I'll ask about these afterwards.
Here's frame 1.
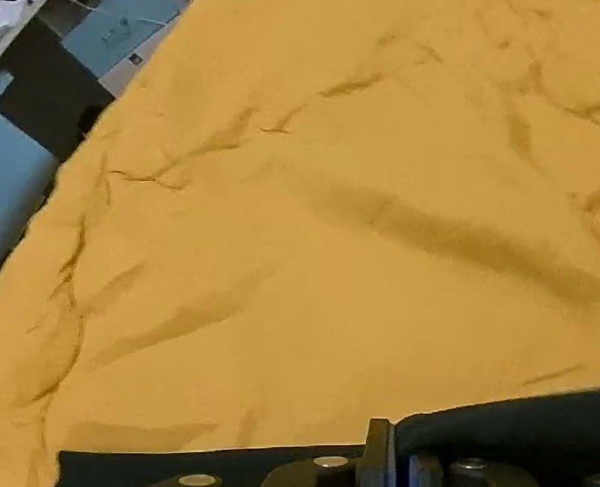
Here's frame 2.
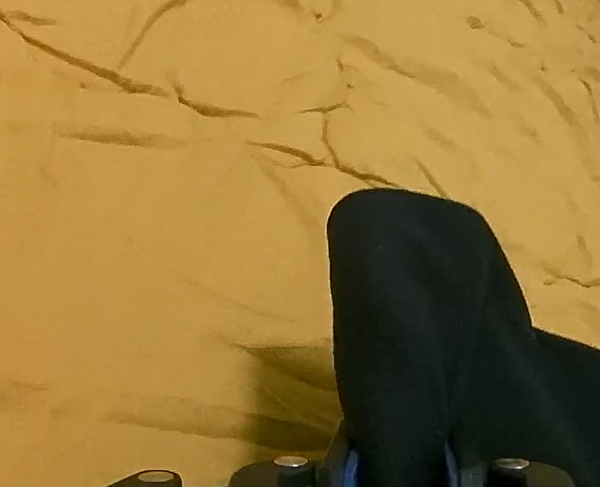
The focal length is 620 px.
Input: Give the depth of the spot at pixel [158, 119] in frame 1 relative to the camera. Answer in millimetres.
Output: 523 millimeters
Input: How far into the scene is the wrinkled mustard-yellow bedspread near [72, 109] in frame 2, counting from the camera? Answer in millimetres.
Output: 255 millimeters
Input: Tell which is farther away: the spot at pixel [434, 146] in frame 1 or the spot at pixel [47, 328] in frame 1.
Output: The spot at pixel [47, 328] in frame 1
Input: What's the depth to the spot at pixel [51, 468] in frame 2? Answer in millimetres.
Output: 153 millimeters
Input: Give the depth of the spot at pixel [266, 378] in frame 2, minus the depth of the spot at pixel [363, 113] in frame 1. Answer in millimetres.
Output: -145 millimeters
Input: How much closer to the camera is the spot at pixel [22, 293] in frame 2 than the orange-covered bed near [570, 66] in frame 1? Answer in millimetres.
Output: 108 millimeters
